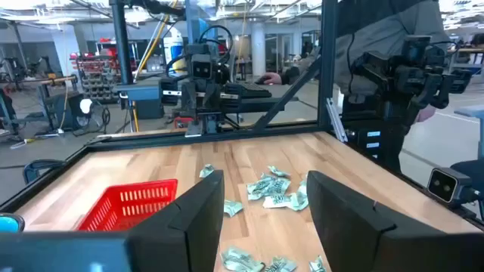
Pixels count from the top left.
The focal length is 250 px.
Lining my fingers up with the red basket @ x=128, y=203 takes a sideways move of 18 cm to the left.
